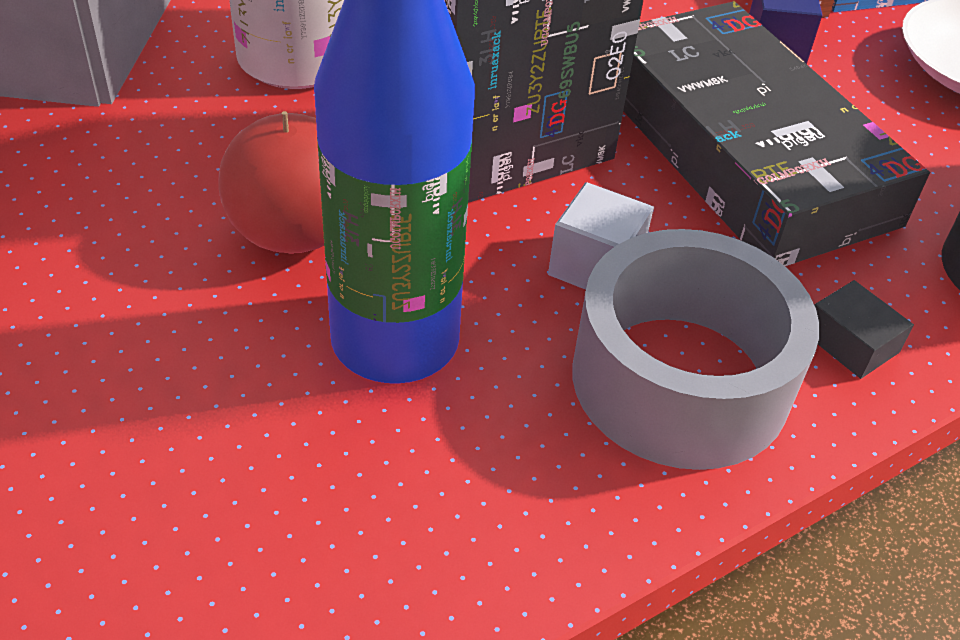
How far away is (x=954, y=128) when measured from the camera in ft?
2.113

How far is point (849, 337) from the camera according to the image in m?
0.498

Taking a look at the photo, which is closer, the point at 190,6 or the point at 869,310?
the point at 869,310

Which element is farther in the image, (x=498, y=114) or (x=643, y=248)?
(x=498, y=114)

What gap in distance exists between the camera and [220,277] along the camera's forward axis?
1.726 ft

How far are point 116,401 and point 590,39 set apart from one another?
0.922ft

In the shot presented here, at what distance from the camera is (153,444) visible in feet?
1.498

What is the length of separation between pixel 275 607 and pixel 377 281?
0.435 ft

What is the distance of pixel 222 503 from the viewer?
0.439 meters

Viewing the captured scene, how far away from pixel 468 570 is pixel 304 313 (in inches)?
6.12

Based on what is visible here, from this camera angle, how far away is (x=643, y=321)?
521 millimetres

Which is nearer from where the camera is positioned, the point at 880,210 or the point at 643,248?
the point at 643,248

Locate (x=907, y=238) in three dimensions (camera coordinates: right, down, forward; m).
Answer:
(0.226, -0.043, 0.574)

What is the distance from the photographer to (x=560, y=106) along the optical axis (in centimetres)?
55.6

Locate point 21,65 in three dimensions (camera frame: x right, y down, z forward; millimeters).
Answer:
(-252, -140, 597)

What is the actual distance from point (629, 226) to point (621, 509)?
0.139m

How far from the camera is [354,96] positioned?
383 millimetres

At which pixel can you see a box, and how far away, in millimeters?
(766, 136), 564 millimeters
